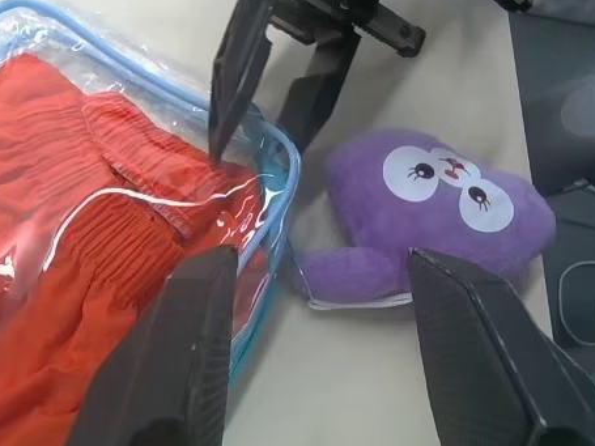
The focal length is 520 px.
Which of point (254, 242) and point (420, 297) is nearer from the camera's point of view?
point (420, 297)

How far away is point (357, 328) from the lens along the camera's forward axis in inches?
9.03

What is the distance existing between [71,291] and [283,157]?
4.23 inches

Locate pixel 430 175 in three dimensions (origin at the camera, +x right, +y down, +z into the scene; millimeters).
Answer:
(57, -20, 223)

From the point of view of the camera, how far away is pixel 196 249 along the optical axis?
0.221 m

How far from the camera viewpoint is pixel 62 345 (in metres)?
0.195

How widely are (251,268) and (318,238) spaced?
4.1 centimetres

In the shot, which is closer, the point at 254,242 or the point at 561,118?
the point at 254,242

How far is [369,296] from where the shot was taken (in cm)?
22.6

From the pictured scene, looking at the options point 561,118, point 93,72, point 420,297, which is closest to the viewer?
point 420,297

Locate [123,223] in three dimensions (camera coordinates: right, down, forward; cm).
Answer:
(-7.3, 0.0, 21.6)

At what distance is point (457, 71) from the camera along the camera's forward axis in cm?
29.5

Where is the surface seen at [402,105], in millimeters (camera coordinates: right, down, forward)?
(57, -64, 283)

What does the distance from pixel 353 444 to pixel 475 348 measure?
16.0 cm

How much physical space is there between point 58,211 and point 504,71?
24.8 centimetres

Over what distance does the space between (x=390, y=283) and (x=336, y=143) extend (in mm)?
85

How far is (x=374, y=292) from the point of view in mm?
225

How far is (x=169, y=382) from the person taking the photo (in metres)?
0.060

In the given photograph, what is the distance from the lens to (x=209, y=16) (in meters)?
0.304

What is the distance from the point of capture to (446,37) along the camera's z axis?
0.306m

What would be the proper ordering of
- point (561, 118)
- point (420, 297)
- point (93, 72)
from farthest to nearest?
point (561, 118), point (93, 72), point (420, 297)

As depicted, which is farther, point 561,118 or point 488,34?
point 561,118

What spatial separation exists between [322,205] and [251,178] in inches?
1.54
